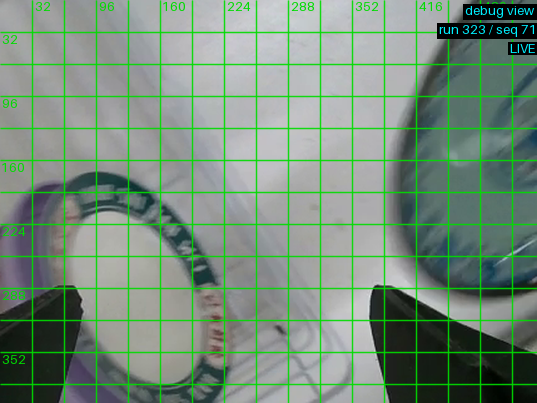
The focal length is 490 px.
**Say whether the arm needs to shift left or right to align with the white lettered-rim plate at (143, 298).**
left

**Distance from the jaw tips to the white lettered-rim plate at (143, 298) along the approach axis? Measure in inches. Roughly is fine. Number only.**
4

